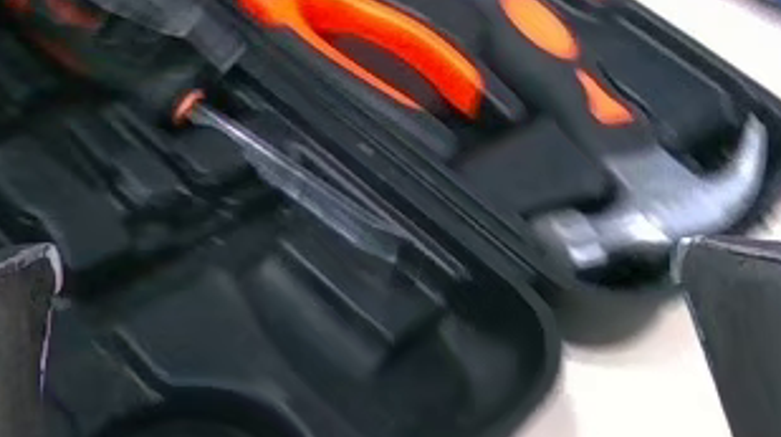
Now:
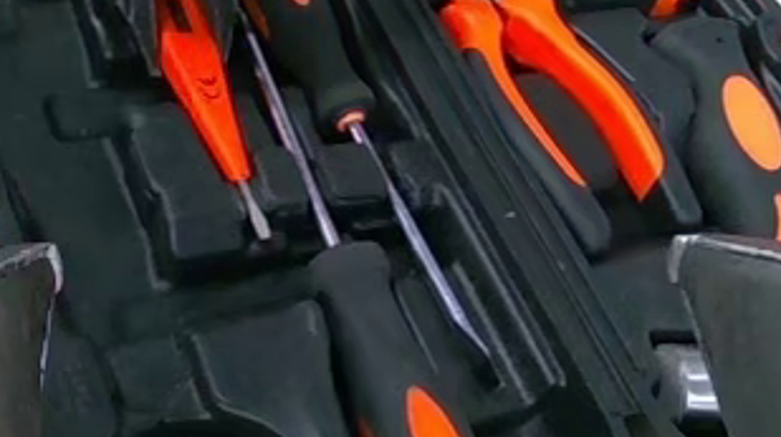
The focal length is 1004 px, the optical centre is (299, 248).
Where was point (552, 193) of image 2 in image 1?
[397, 123]
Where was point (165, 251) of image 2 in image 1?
hidden
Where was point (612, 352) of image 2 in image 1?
[500, 235]
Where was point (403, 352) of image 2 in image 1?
[312, 291]
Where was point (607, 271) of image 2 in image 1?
[468, 172]
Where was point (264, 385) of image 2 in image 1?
[198, 352]
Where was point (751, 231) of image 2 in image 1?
[573, 113]
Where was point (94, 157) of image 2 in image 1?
out of view
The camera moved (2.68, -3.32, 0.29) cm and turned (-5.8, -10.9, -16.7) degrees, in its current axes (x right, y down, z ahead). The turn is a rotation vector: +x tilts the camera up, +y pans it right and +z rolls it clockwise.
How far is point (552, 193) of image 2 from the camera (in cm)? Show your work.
In image 1: (397, 123)
Lens distortion: small
With the camera's turn undone = (397, 123) rotated by (5.8, 10.9, 16.7) degrees = (646, 76)
Disparity in y = 76 - 193 = -117 px
Pixels from centre = 76 - 248 = -172 px
Depth = (focal length * move down - pixels from centre * move ahead) / disparity = (1004 * (-3.32) - (-172) * 0.29) / (-117) = (-3333.28 - (-49.88)) / (-117) = -3283.4 / (-117) = 28.1 cm
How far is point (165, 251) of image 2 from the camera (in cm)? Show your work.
In image 1: hidden, so can't triangulate
Depth by eye ≈ 25.7 cm
